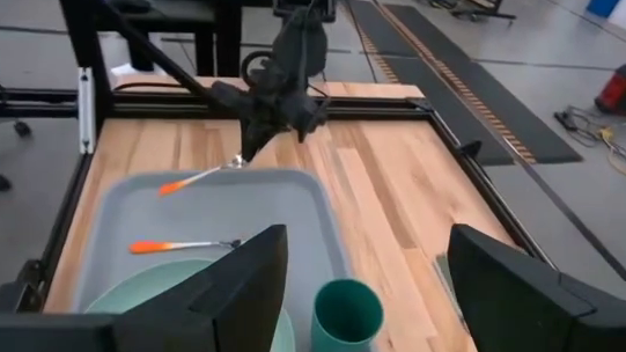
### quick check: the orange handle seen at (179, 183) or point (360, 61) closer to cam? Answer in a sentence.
The orange handle seen at (179, 183) is nearer the lens.

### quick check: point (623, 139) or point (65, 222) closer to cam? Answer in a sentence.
Point (65, 222) is nearer the lens.

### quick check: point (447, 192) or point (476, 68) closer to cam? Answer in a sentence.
Point (447, 192) is nearer the lens.

